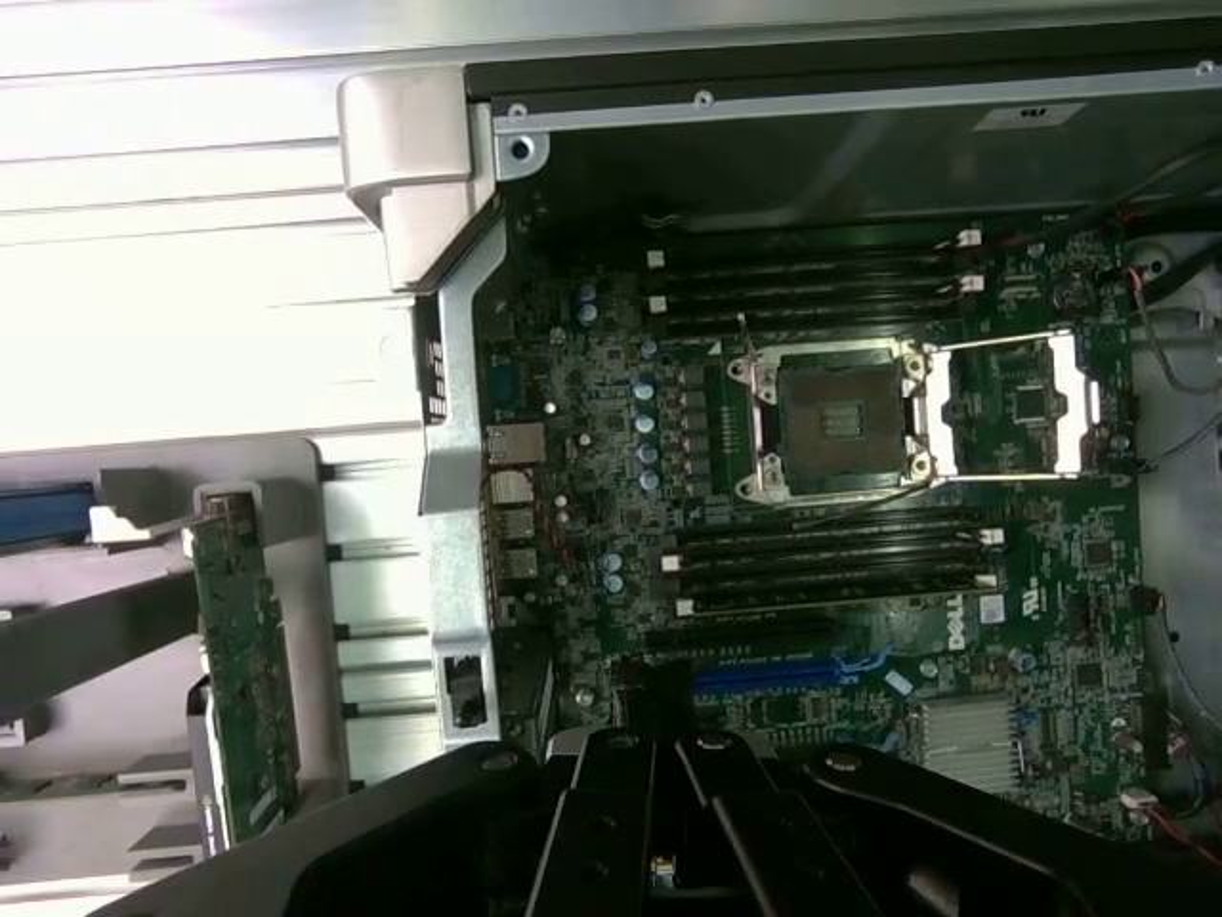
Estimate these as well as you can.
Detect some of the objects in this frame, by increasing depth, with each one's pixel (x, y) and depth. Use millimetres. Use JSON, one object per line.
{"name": "green circuit board", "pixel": [252, 730], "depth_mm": 314}
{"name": "green circuit board", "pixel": [690, 467], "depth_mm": 352}
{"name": "silver heat sink", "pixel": [967, 740], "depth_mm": 357}

